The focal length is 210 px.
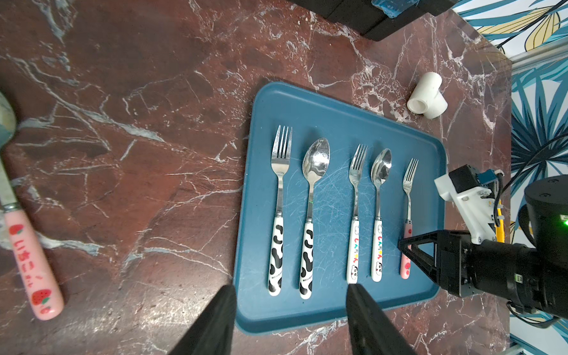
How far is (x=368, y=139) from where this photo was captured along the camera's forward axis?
0.32m

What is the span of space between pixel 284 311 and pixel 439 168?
369mm

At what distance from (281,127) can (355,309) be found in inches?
8.13

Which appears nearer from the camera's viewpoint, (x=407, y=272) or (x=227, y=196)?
(x=227, y=196)

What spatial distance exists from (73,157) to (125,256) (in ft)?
0.30

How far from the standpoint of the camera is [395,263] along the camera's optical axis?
0.34 metres

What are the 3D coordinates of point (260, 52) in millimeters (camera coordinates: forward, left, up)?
(257, 28, 142)

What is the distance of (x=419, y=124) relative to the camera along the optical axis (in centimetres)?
38.6

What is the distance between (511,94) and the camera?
2.027ft

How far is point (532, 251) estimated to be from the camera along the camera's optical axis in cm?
21.5

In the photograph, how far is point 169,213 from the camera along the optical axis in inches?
8.47

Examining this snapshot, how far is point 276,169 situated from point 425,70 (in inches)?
14.31

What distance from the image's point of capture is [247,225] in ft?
0.80

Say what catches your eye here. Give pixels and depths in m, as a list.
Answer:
- table (118,146): 0.199 m

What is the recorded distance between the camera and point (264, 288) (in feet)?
0.82

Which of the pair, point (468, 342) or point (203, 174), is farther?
point (468, 342)

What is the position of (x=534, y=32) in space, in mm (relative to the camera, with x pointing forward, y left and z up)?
(508, -630, 343)

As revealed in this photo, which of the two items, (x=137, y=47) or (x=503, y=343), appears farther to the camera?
(x=503, y=343)
